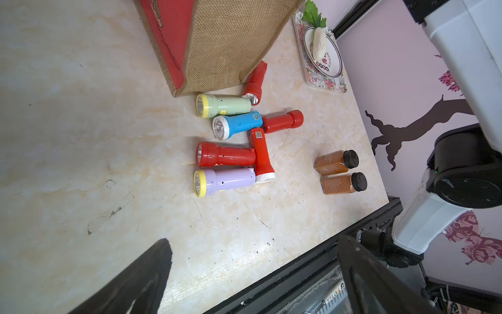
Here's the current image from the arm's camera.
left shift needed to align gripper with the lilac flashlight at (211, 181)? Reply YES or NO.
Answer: YES
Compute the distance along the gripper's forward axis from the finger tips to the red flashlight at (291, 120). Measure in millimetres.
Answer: roughly 382 millimetres
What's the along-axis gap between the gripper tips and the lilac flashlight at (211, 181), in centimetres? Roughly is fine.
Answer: roughly 19 centimetres
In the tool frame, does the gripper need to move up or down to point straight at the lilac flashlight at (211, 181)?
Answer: down
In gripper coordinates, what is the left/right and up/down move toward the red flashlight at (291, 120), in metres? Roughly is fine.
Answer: right: 0.10 metres, down: 0.05 metres
